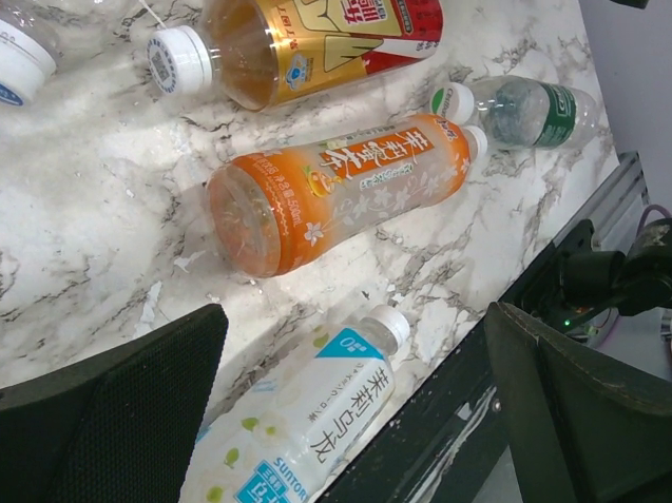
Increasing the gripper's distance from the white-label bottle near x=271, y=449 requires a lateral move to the right.
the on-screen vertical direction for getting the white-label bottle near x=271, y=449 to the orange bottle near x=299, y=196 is up
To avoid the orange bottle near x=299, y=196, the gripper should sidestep right.
